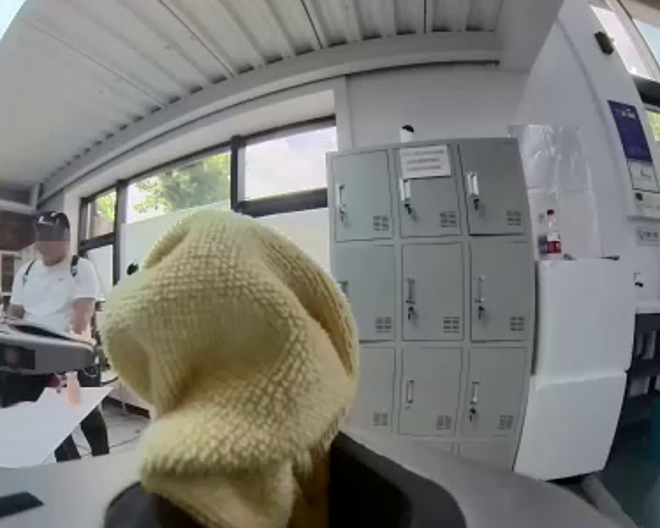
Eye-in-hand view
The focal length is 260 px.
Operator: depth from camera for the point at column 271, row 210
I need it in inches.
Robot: 85.7 in.
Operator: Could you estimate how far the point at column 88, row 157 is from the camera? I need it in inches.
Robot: 92.6 in.
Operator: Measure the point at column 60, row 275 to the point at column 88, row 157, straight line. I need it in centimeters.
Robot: 239.2 cm.
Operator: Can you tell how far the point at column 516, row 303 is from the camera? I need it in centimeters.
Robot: 105.4 cm.
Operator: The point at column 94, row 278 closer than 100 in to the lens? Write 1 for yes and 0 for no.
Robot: 1
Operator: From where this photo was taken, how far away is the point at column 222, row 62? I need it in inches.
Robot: 67.7 in.
